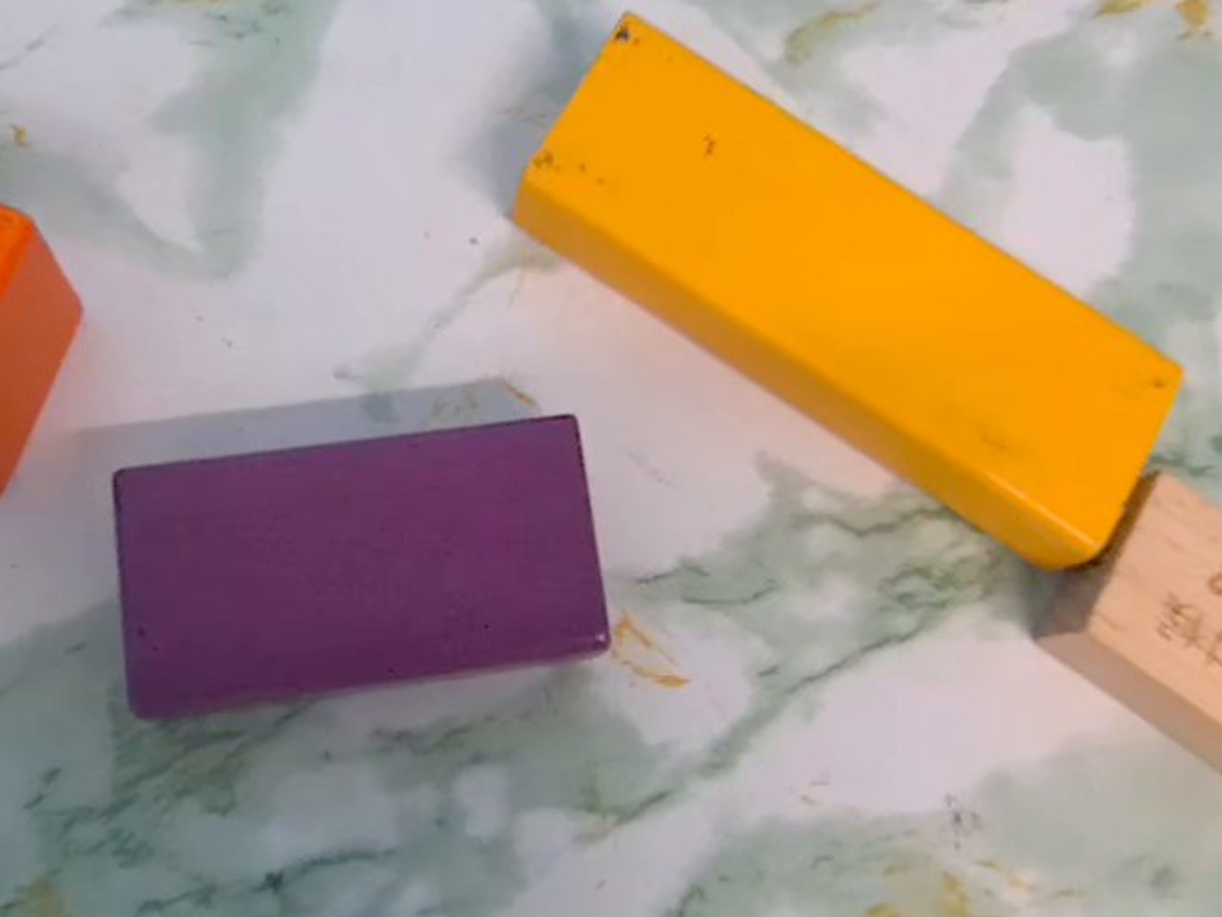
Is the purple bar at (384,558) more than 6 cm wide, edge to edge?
No.
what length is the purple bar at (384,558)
Roughly 5.9 cm.
